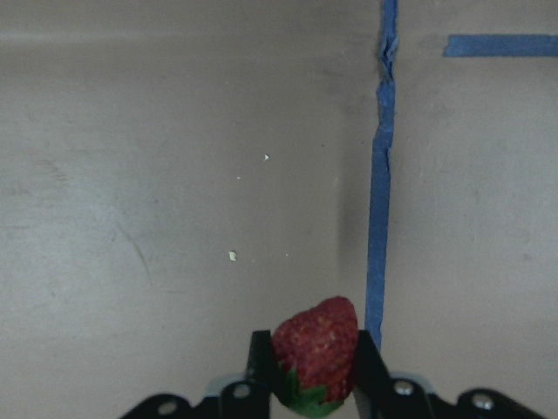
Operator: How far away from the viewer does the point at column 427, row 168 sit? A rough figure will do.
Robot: Approx. 21 cm
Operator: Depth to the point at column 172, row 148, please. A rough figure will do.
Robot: Approx. 20 cm
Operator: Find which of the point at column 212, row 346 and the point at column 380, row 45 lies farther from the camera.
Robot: The point at column 212, row 346
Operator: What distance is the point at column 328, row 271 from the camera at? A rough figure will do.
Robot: Approx. 22 cm
